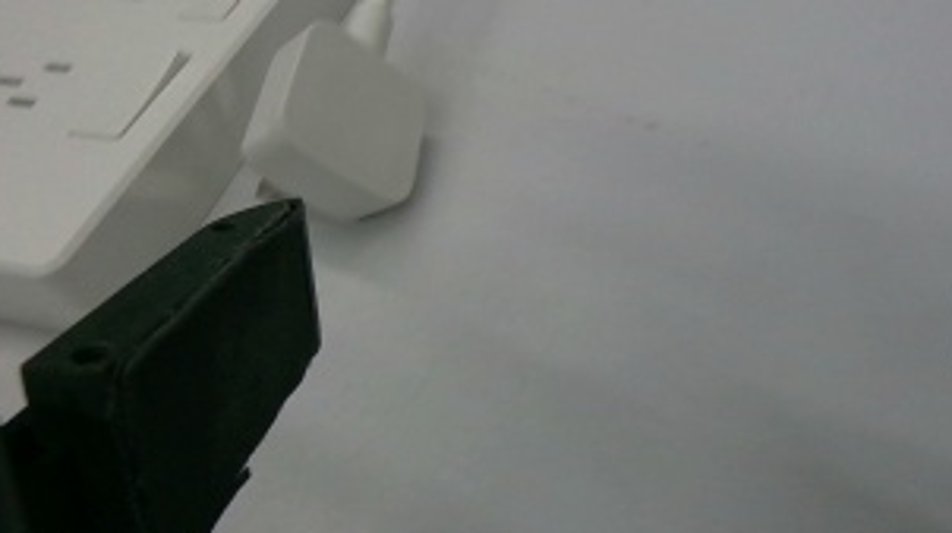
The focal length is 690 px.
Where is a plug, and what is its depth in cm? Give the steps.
Location: (335, 137)
Endpoints: (265, 82), (414, 169)
Size in the image = √((414 − 265)² + (169 − 82)²) = 173 px
Actual size ≈ 3.7 cm
Distance from the camera = focal length × actual size / size in the image = 690 × 3.7 / 173 = 14.8 cm
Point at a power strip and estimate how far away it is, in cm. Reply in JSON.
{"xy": [83, 93], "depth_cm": 16.3}
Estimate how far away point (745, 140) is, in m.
0.171
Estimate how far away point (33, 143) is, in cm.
15.2
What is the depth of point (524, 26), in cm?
21.0
